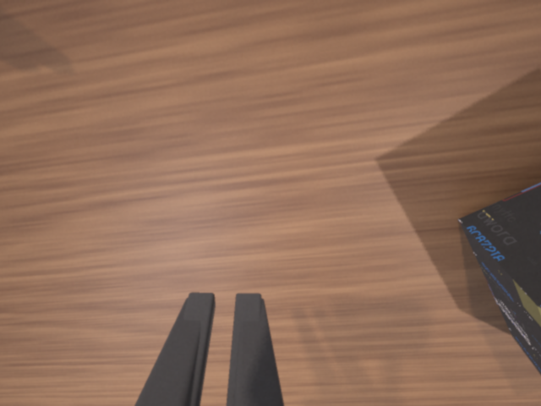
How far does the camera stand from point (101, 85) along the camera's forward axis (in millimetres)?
146

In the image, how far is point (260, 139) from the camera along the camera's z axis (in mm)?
160

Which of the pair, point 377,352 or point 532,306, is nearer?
point 532,306

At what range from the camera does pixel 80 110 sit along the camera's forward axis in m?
0.152

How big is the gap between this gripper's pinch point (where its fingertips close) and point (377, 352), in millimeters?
222

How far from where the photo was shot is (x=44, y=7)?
0.128 metres

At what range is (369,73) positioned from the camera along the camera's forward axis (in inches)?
5.60

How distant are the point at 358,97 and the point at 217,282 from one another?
157 mm

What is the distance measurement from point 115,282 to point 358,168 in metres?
0.194

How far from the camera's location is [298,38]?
135 millimetres

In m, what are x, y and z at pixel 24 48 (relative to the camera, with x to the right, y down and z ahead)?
(-0.118, -0.074, 0.137)

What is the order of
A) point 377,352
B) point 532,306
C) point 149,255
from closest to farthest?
point 532,306 → point 149,255 → point 377,352

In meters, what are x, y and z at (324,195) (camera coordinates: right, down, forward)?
(0.032, -0.004, 0.178)

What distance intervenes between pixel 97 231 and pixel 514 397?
403 millimetres

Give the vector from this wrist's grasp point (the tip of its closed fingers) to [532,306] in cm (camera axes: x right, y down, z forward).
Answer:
(13.2, 1.5, 4.2)

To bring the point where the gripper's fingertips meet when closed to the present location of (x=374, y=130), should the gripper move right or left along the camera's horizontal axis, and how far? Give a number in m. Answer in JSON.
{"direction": "right", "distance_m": 0.069}

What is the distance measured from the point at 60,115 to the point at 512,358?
38.2cm

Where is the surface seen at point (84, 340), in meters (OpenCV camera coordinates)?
(-0.170, 0.126, 0.263)

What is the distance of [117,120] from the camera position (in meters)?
0.155

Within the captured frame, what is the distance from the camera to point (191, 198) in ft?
0.592

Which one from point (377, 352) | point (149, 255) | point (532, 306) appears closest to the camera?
point (532, 306)

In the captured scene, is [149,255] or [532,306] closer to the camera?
[532,306]

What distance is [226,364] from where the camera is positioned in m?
0.278

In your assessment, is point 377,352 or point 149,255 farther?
point 377,352

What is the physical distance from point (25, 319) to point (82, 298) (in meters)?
0.068

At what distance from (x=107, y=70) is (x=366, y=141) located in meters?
0.136
